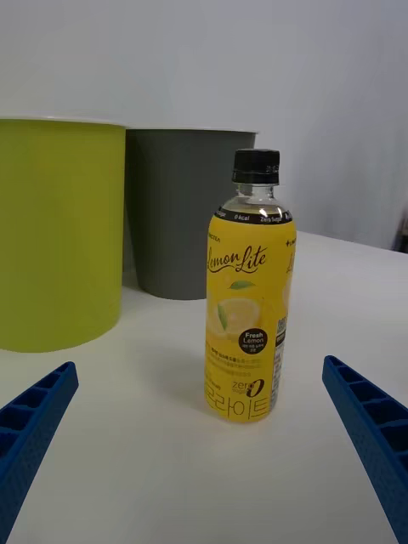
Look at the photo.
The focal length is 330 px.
Input: Could a parallel gripper set to 10 centimeters close around the small yellow PET bottle?
Output: Yes.
Input: Tell me which of the light green bin at column 53, row 229 and the gray bin at column 183, row 208 is more distant from the lens.
Output: gray bin
